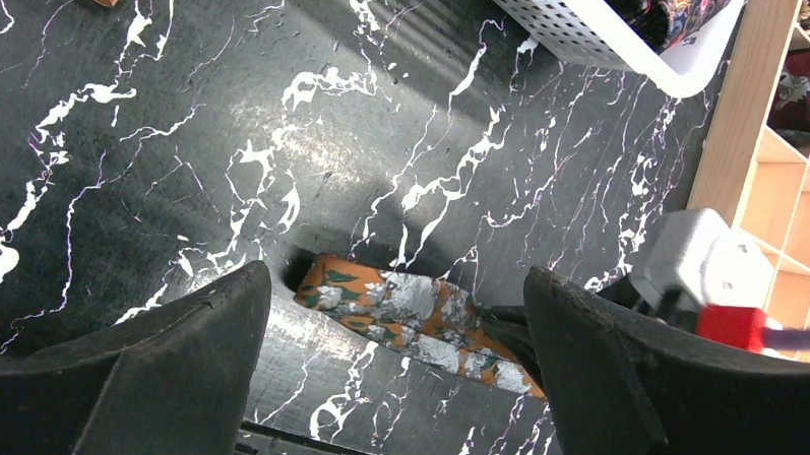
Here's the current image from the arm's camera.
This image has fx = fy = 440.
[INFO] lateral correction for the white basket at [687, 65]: Right.
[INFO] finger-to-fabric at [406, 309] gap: 14.3 centimeters.
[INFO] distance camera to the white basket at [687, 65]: 29.2 centimeters.
